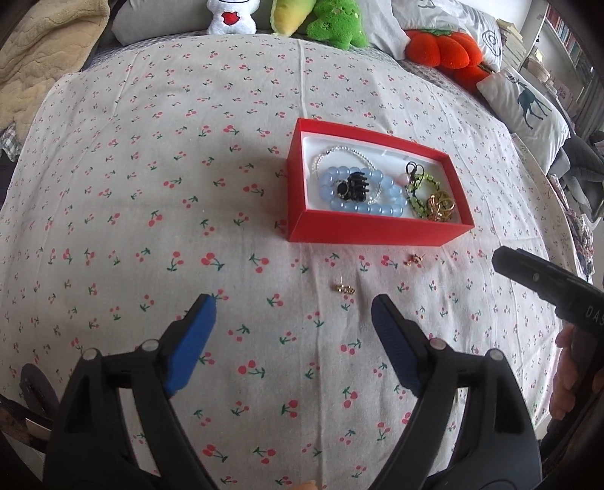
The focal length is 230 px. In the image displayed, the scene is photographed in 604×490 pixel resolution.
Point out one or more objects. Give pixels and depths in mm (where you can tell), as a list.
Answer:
- red box (372, 230): 178 mm
- blue bead bracelet (385, 185)
- silver bead chain (340, 151)

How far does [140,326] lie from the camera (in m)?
0.136

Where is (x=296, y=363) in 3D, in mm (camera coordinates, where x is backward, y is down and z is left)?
(-149, 90, -3)

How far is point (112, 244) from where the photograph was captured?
15.8cm

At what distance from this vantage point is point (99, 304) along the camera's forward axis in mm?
135

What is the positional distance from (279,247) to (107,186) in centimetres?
19.3

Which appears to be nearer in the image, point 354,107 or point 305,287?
point 305,287

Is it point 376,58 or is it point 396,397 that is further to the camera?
point 376,58

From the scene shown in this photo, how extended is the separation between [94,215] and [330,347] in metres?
0.245

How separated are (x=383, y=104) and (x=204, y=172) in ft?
0.937

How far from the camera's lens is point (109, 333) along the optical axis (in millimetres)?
127

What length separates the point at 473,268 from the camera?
0.213m

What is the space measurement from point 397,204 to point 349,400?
16.5 centimetres

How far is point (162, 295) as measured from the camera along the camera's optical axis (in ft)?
0.491

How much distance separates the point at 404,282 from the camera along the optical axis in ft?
0.638

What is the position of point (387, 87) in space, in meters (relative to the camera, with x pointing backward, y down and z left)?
(-0.318, -0.262, -0.166)

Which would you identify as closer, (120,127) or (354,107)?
(120,127)

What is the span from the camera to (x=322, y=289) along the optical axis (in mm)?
179
